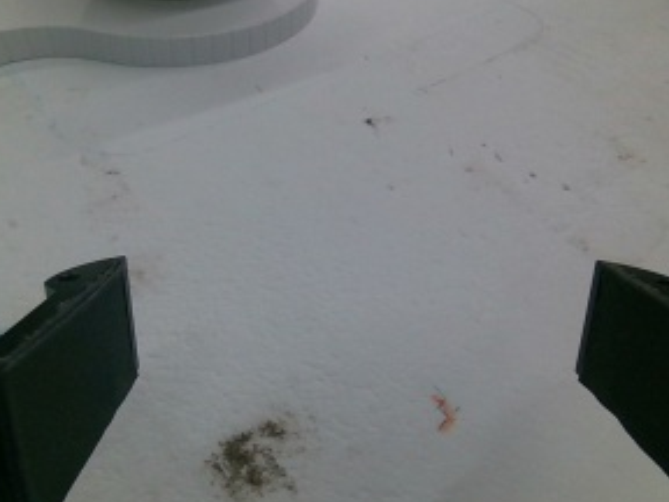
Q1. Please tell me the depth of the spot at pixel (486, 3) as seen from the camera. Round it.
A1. 14 inches

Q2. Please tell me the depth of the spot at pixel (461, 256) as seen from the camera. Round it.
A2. 7 inches

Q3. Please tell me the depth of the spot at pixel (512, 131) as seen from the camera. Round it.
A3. 10 inches

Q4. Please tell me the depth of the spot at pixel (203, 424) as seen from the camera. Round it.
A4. 5 inches

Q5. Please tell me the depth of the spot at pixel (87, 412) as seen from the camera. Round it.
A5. 3 inches

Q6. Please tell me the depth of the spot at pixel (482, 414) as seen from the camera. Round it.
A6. 6 inches

